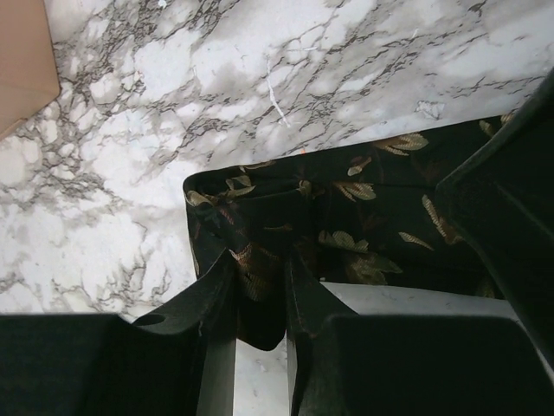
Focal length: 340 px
how far is the spot at 191,199 from the spot at 454,244 in real life
1) 18 cm
2) 11 cm
3) 7 cm
Answer:
2) 11 cm
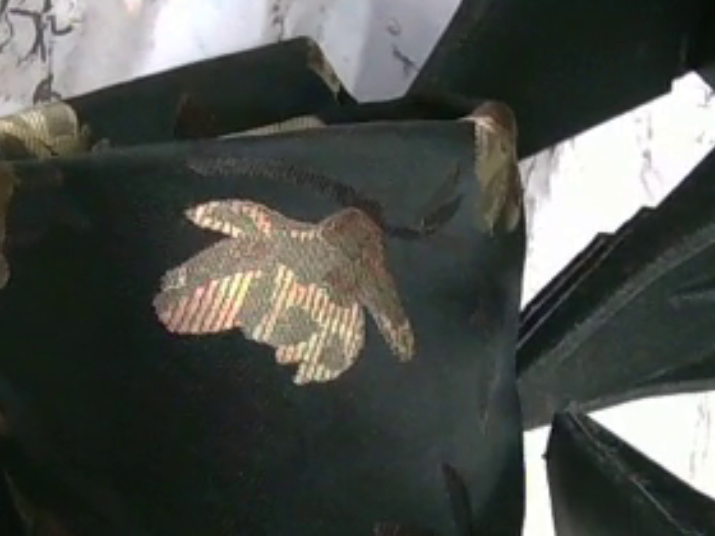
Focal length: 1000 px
how far is the spot at 67,111 from the spot at 284,24 in real life
1) 13 cm
2) 6 cm
Answer:
2) 6 cm
